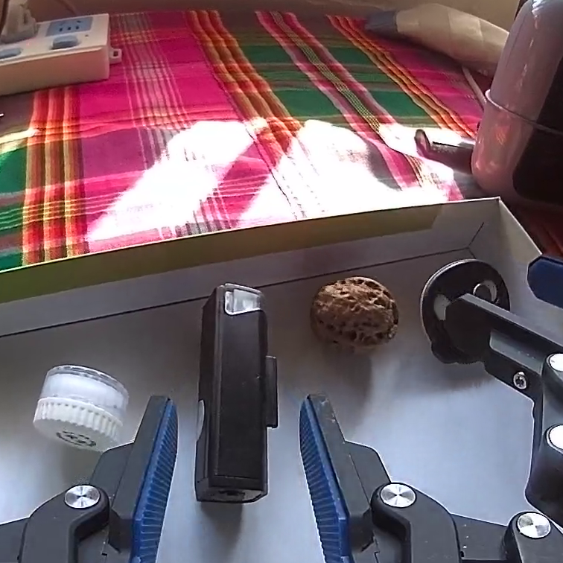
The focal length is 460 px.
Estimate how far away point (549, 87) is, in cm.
17.1
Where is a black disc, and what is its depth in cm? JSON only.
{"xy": [467, 278], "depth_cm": 16.7}
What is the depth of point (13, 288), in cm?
14.2
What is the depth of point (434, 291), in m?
0.165
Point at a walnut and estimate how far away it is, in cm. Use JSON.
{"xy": [355, 311], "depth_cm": 15.3}
